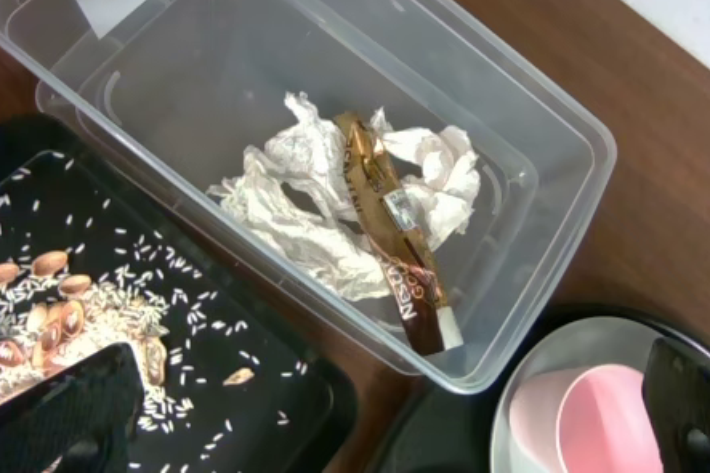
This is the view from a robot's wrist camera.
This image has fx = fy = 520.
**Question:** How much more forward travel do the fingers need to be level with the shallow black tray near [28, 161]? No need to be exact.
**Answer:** 23cm

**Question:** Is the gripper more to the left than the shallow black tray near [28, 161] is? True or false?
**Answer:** false

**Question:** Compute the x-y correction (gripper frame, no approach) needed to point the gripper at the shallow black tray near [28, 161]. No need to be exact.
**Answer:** left 23cm; down 6cm

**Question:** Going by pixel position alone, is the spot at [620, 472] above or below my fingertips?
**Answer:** below

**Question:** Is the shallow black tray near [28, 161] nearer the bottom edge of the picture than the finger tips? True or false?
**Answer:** false

